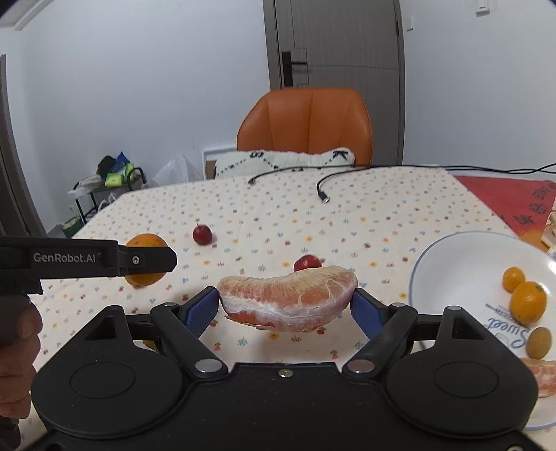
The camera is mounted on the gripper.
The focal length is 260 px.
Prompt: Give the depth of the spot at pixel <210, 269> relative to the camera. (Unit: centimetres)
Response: 26.8

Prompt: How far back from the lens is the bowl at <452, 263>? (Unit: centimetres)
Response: 20.4

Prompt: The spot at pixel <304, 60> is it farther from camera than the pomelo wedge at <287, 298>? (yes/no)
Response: Yes

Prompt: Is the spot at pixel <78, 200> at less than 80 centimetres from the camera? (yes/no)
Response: No

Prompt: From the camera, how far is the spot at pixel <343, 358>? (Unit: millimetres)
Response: 168

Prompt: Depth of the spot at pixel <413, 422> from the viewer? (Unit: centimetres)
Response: 3.5

